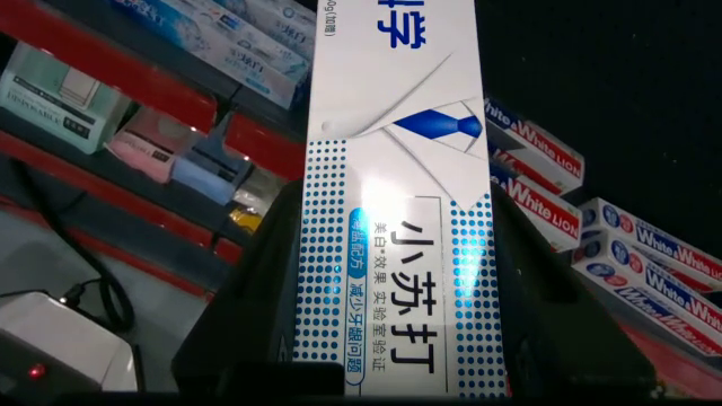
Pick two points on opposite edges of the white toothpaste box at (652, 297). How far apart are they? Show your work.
Actual size ≈ 5.3 cm
Opposite edges: (642, 312), (668, 274)
Size in pixels = √((668 − 642)² + (312 − 274)²) = 46 px
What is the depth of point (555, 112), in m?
0.521
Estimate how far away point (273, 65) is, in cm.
32.6
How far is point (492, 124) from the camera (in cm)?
37.9
